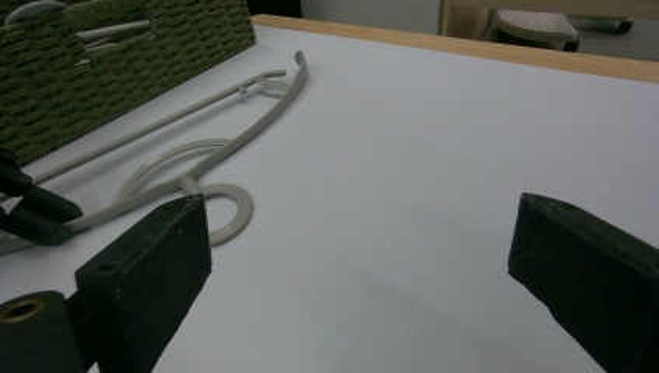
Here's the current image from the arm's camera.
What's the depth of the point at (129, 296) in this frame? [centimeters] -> Roughly 6.1cm from the viewpoint.
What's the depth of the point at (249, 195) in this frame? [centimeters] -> Roughly 27.7cm from the viewpoint.
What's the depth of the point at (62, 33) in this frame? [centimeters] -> Roughly 34.7cm from the viewpoint.
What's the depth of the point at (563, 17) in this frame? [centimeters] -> Roughly 154.8cm from the viewpoint.
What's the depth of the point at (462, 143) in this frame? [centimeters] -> Roughly 29.3cm from the viewpoint.
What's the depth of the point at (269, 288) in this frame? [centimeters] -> Roughly 21.6cm from the viewpoint.
